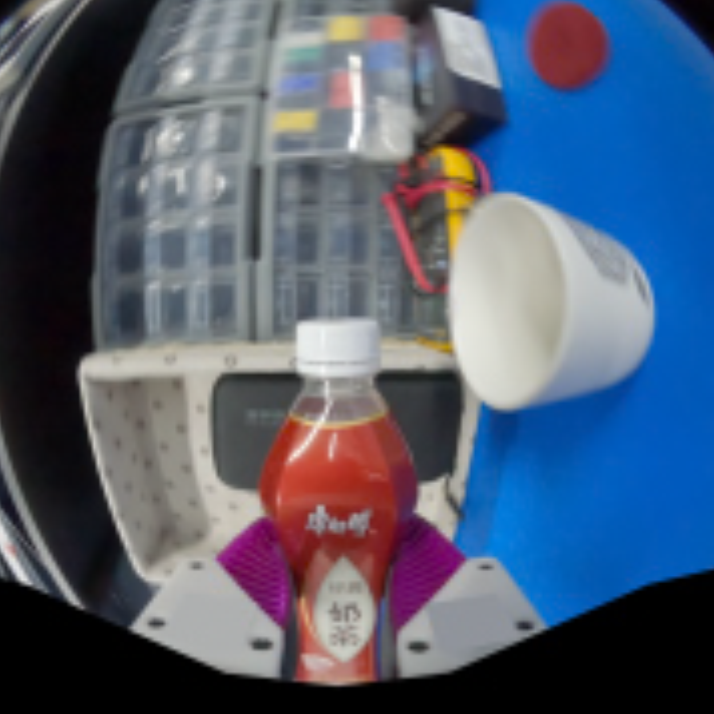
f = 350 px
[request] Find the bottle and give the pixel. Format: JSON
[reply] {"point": [334, 483]}
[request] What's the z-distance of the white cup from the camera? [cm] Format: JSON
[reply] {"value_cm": 16.7}
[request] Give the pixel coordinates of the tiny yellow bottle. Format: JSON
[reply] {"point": null}
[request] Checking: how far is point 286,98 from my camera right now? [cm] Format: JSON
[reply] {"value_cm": 26.2}
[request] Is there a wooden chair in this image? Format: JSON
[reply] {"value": false}
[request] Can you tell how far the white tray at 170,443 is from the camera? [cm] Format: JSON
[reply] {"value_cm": 32.6}
